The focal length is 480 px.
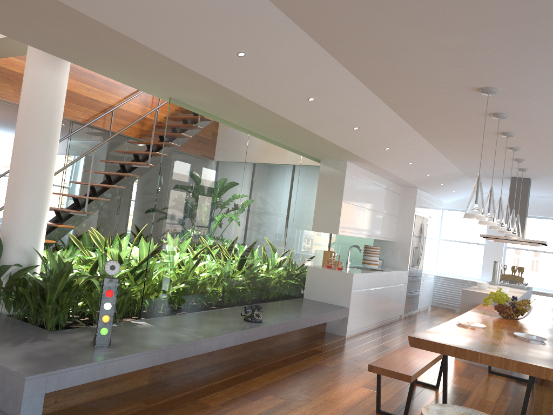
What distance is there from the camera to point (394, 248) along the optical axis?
844 centimetres

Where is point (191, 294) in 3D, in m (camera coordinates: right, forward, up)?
(-0.80, 4.53, -0.82)

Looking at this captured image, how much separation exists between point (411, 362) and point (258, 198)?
2.46 m

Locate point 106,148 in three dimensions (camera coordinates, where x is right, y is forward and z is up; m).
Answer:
(-2.31, 6.49, 0.79)

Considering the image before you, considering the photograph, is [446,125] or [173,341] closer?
[173,341]

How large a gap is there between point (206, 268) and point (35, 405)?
2298 millimetres

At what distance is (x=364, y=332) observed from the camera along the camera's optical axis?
655 centimetres

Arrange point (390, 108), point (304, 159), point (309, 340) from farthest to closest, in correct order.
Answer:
point (304, 159) > point (309, 340) > point (390, 108)

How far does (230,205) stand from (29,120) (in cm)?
199

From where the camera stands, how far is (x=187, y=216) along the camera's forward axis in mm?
4385

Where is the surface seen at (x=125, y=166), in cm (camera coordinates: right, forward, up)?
(-189, 599, 51)

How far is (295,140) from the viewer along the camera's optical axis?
5370mm

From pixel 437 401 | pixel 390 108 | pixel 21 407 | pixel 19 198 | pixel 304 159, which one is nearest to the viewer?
pixel 21 407

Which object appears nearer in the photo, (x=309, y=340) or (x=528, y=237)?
(x=309, y=340)

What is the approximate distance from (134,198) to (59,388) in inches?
181

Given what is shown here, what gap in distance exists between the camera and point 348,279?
6181mm

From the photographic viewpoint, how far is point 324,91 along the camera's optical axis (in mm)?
3894

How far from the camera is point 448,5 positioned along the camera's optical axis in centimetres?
245

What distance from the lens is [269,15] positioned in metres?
2.78

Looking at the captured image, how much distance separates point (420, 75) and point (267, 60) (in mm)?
1145

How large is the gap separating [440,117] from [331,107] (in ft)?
3.75

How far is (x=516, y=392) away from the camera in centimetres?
460
